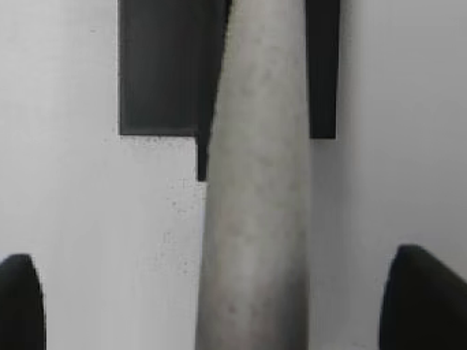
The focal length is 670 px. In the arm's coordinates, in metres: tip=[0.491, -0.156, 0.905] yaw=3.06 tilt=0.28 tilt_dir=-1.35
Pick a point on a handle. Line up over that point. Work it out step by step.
Handle: at (256, 201)
Spot straight below the gripper: (217, 304)
Gap right in the picture: about 0.006 m
Gap up in the picture: about 0.023 m
Picture right, in the arm's axes = (cos(yaw), sin(yaw)) = (cos(3.06), sin(3.06)) = (-0.997, 0.082)
Picture up, in the arm's axes = (-sin(yaw), cos(yaw)) = (-0.082, -0.997)
Move = gap right * picture right + gap up * picture up = 0.006 * (-0.997, 0.082) + 0.023 * (-0.082, -0.997) = (-0.008, -0.022) m
Target = tip + move = (0.491, -0.156) + (-0.008, -0.022) = (0.483, -0.178) m
Length of the move = sqrt((-0.008)^2 + (-0.022)^2) = 0.023 m
Lined up before the move (within 0.02 m)? 0.023 >= 0.02, so no
